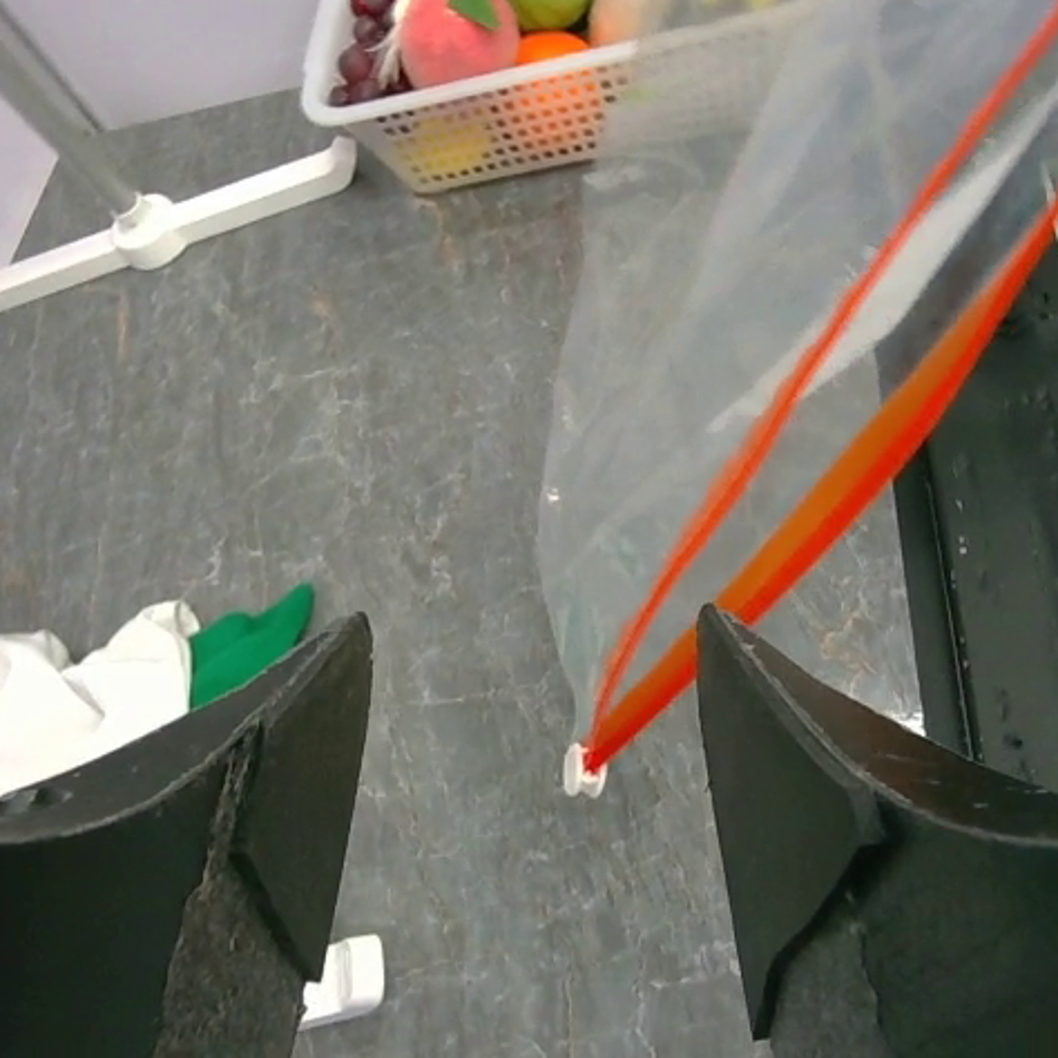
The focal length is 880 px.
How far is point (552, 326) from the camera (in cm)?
56.3
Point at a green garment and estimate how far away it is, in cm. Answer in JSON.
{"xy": [244, 643], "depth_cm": 48.1}
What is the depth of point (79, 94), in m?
0.838
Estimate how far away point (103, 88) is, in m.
0.831
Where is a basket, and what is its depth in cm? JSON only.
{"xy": [525, 119], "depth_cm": 56.9}
